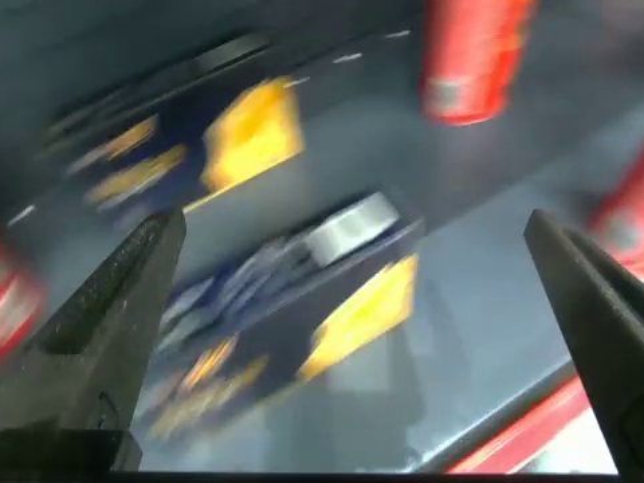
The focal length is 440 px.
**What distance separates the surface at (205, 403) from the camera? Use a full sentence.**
The depth of the surface at (205, 403) is 10.0 inches.

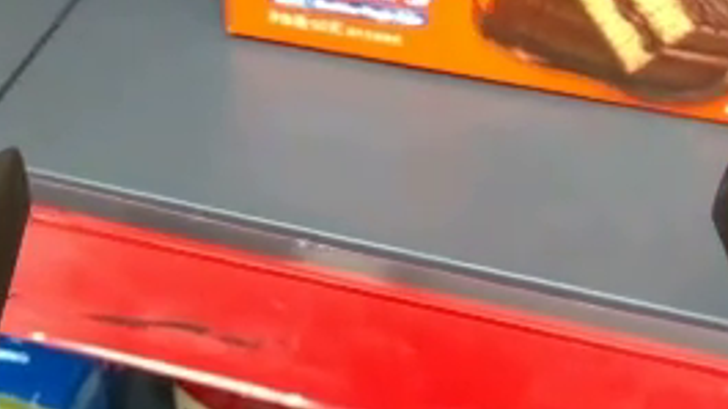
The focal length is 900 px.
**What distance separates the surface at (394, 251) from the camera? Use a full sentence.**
The depth of the surface at (394, 251) is 9.4 inches.

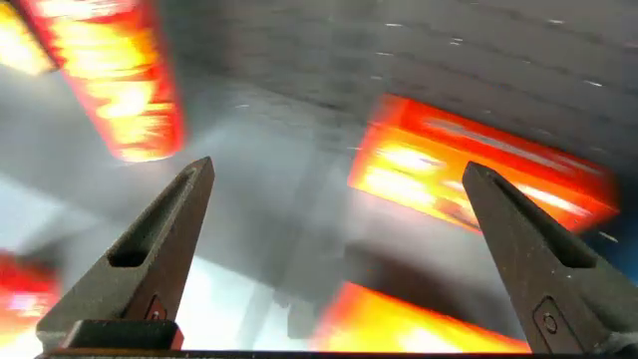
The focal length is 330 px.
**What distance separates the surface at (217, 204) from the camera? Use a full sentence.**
The depth of the surface at (217, 204) is 13.4 inches.

